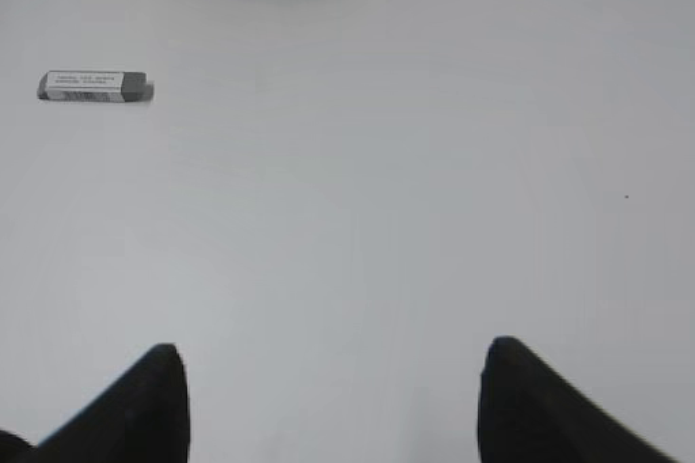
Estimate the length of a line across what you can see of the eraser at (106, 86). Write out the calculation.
Real size ≈ 6.4 cm
Edge pixels: (38, 86), (152, 86)
Size in pixels = 152 - 38 = 114 px
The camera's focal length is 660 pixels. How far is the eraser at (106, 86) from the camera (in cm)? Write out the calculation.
Depth = focal length × real size / size in pixels = 660 × 6.4 / 114 = 37.1 cm
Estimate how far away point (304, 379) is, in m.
0.32
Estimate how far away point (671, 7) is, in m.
0.43
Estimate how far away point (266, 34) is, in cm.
41.8
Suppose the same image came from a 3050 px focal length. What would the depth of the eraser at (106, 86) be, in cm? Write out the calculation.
Depth = focal length × real size / size in pixels = 3050 × 6.4 / 114 = 171.2 cm
